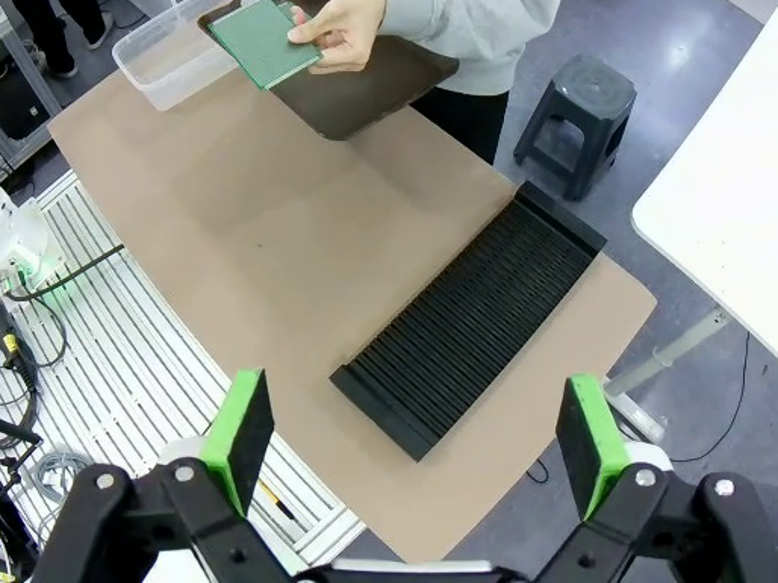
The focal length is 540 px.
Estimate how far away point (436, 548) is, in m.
0.685
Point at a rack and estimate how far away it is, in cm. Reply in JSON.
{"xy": [468, 318], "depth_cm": 83.8}
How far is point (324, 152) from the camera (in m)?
1.009
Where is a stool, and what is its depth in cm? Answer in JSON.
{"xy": [577, 114], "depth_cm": 174.3}
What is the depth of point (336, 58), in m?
0.679
